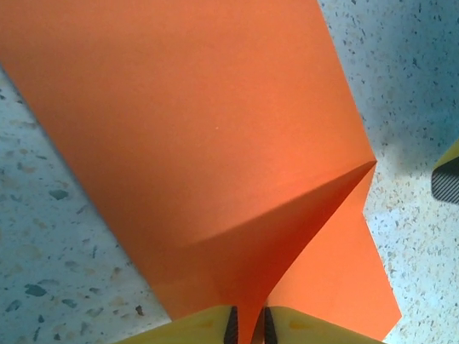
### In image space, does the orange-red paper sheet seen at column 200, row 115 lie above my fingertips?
yes

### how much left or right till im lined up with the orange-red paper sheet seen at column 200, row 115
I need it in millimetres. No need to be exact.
17 to the left

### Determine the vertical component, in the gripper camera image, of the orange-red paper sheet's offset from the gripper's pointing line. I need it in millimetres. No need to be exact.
48 up

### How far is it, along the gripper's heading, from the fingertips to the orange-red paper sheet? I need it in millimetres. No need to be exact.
42

